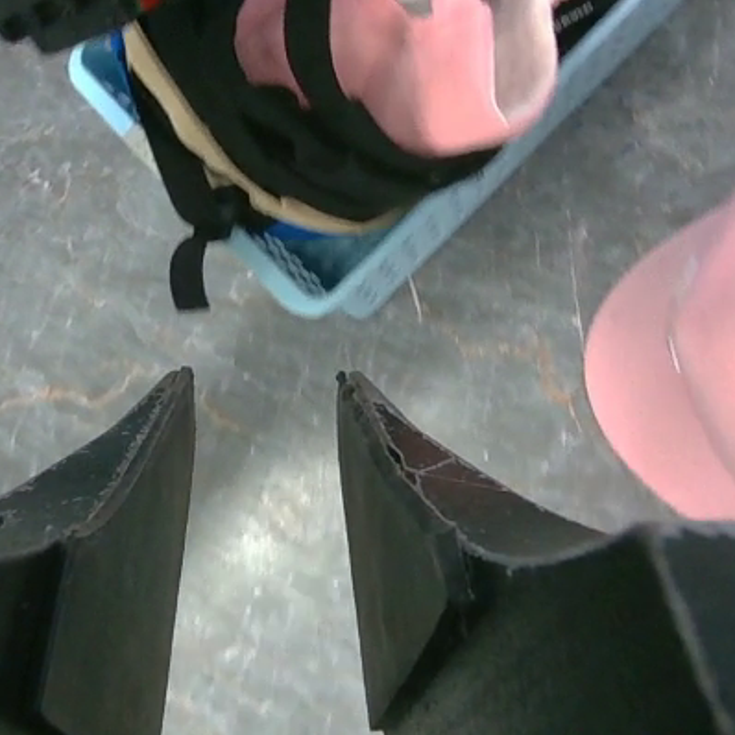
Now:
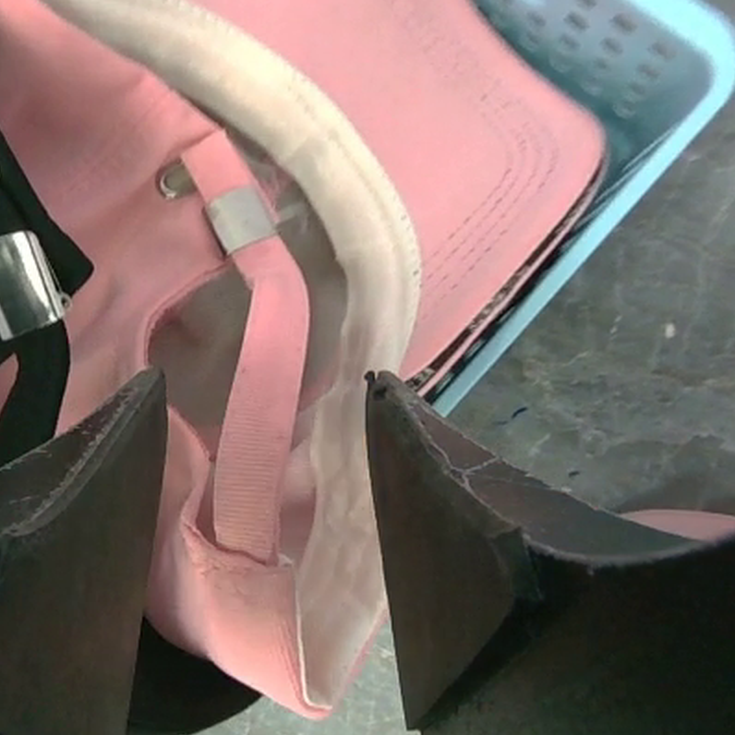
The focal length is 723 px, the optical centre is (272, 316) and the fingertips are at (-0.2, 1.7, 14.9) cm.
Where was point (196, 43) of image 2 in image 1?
out of view
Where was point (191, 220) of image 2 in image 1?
out of view
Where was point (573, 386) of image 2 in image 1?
[675, 127]
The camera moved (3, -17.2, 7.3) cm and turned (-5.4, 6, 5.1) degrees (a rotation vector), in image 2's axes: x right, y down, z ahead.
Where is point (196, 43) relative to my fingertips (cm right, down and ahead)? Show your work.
Match in image 1: out of view, so can't triangulate
Depth ~ 22.9 cm
Right of the camera = (x - centre x) * depth / focal length = (196 - 272) * 22.9 / 723 = -2.4 cm
Down from the camera = (y - centre y) * depth / focal length = (43 - 316) * 22.9 / 723 = -8.6 cm
Offset = (right, down, depth) - fingertips = (-2.4, -8.6, 22.9) - (-0.2, 1.7, 14.9) = (-2.2, -10.3, 8.0) cm
Between the fingers? no
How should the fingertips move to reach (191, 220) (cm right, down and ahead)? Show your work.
Match in image 1: out of view, so can't triangulate
Depth ~ 22.6 cm
Right of the camera = (x - centre x) * depth / focal length = (191 - 272) * 22.6 / 723 = -2.5 cm
Down from the camera = (y - centre y) * depth / focal length = (220 - 316) * 22.6 / 723 = -3.0 cm
Offset = (right, down, depth) - fingertips = (-2.5, -3.0, 22.6) - (-0.2, 1.7, 14.9) = (-2.3, -4.7, 7.7) cm
Between the fingers? no
